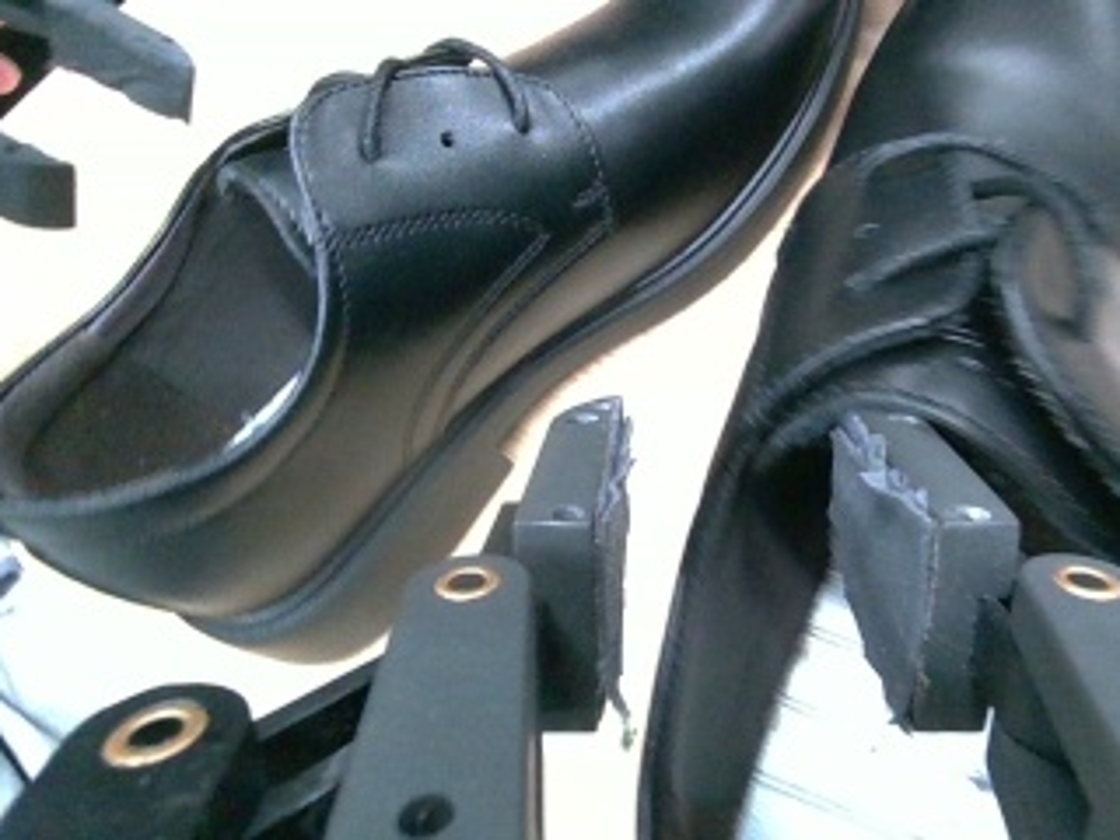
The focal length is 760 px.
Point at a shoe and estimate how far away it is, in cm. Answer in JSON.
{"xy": [442, 232], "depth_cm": 16.9}
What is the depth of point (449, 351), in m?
0.180
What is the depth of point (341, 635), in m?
0.215
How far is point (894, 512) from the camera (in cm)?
7.9
